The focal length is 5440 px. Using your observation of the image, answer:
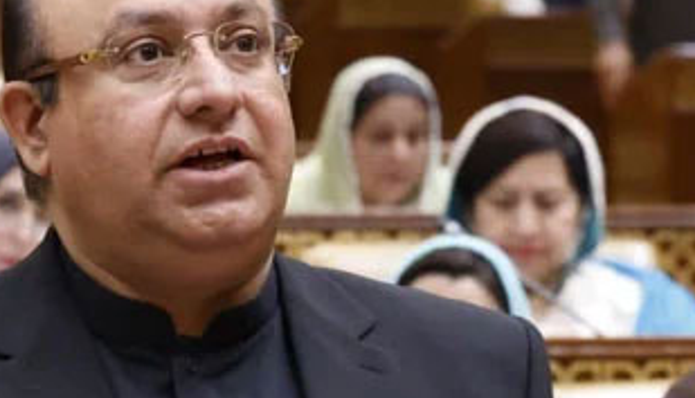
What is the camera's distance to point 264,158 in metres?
2.52

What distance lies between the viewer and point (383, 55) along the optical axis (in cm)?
1462

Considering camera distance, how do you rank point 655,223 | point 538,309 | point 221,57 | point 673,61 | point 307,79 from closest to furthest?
point 221,57 → point 538,309 → point 655,223 → point 673,61 → point 307,79

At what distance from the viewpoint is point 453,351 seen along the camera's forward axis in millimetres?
2713

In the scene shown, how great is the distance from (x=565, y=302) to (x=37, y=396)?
5946 millimetres

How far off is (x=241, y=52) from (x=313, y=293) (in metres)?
0.19

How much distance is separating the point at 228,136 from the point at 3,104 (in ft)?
0.71

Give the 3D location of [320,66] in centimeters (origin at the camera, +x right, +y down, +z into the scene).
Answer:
(-7, -36, 1488)

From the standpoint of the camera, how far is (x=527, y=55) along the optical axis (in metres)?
13.9

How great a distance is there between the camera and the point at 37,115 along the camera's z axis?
2.68 m

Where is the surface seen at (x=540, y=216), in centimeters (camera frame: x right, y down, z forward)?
(30, 3, 837)

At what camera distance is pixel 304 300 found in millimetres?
2705

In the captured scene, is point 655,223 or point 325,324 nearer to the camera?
point 325,324

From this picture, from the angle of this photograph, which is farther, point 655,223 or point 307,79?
point 307,79

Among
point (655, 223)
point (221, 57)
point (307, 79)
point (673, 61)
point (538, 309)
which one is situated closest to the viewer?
point (221, 57)

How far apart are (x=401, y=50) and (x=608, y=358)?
7033 millimetres

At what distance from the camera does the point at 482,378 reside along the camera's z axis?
2.70m

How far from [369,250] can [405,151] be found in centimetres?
121

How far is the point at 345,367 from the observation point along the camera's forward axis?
2.65 meters

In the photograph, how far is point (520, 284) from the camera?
305 inches

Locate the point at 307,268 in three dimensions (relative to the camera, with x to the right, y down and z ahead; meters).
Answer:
(-0.02, 0.04, 2.78)

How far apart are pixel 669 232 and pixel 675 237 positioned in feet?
0.05

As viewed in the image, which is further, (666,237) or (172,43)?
(666,237)
